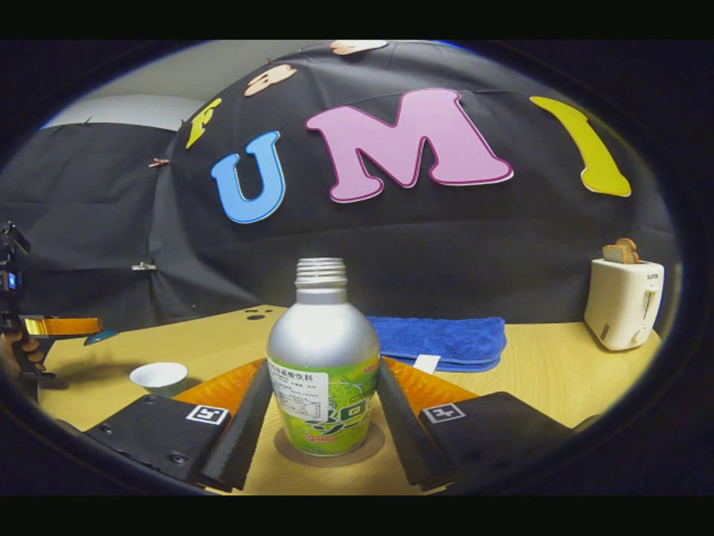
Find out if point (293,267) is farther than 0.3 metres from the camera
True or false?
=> True.
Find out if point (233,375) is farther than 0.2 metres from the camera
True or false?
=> False.
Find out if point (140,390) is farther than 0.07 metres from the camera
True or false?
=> True.
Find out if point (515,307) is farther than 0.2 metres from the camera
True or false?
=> True.
